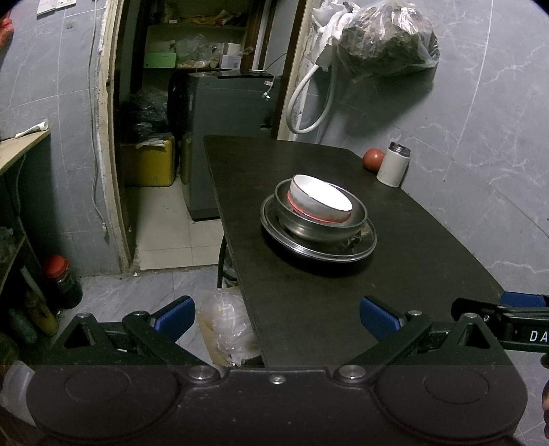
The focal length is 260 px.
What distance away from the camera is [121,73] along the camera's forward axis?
1.352 meters

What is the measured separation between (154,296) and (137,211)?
2.348 feet

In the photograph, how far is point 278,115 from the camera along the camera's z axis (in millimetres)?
1024

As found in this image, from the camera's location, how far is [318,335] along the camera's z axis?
0.787 feet

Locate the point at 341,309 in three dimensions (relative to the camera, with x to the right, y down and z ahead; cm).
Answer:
(7.0, 8.3, 27.3)

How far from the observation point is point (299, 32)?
0.763m

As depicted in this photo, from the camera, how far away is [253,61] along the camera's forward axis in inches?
67.12

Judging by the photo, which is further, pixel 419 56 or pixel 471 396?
pixel 419 56

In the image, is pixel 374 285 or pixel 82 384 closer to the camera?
pixel 82 384

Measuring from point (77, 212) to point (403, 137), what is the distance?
122.9 cm

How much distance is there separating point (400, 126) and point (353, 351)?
2.040 ft

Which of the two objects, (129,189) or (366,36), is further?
(129,189)

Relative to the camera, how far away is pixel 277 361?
8.27 inches

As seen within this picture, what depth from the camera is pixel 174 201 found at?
167.9 centimetres

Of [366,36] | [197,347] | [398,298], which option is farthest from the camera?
[197,347]

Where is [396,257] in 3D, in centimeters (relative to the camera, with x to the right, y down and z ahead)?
(18.4, 3.4, 37.4)

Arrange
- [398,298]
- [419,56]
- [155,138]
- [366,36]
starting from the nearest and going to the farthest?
[398,298] → [419,56] → [366,36] → [155,138]

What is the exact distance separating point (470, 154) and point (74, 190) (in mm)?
1292

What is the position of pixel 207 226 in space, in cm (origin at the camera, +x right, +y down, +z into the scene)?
(-44.6, -5.4, 154.8)

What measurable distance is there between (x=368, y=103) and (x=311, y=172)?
37.5cm

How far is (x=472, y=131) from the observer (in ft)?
1.348

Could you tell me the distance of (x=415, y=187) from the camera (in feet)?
1.950

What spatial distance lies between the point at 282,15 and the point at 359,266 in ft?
5.577
